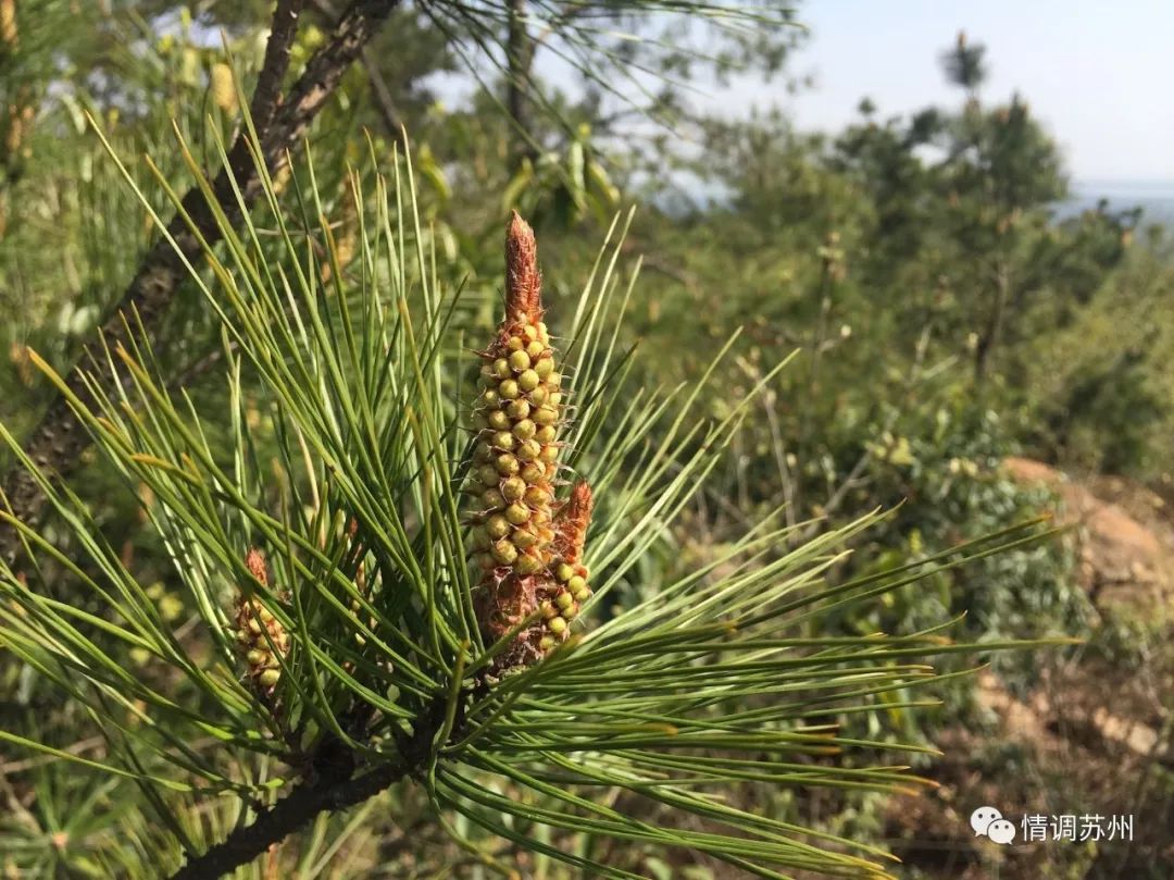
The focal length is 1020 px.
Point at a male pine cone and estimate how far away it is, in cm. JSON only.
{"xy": [524, 478], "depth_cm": 18.9}
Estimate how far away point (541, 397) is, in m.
0.184
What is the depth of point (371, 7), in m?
0.245
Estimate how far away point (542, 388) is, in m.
0.184
